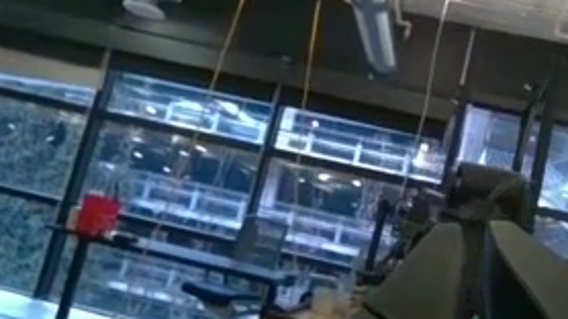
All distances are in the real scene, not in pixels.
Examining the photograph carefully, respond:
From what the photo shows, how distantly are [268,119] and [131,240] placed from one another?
47.55 inches

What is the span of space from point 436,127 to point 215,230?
1.683m

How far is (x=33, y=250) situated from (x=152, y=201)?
2.940ft

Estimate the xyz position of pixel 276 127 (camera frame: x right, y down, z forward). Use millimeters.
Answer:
(-29, -227, 4804)

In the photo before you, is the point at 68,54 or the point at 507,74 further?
the point at 68,54

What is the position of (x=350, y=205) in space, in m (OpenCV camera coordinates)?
(0.473, 0.317, 4.614)

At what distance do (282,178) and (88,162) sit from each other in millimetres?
1403

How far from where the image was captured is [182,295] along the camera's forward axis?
478.2 centimetres

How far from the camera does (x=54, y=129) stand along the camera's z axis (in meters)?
5.158

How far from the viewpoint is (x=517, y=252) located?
0.288 ft

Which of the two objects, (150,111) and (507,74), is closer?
(507,74)

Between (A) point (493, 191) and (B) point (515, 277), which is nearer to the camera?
(B) point (515, 277)

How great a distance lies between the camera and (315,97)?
4784mm

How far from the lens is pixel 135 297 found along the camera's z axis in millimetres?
4873

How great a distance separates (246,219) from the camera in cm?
473.6

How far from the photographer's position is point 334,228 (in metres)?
4.613

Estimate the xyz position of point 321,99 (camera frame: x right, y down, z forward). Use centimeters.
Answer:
(28.5, -43.2, 477.5)

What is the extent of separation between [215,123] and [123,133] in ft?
2.184

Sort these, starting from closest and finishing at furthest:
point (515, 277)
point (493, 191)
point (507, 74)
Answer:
point (515, 277)
point (493, 191)
point (507, 74)

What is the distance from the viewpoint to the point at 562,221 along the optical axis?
13.936 feet

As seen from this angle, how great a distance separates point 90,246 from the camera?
195.17 inches

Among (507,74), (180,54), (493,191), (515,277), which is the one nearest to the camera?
(515,277)

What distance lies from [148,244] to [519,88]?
274.4cm
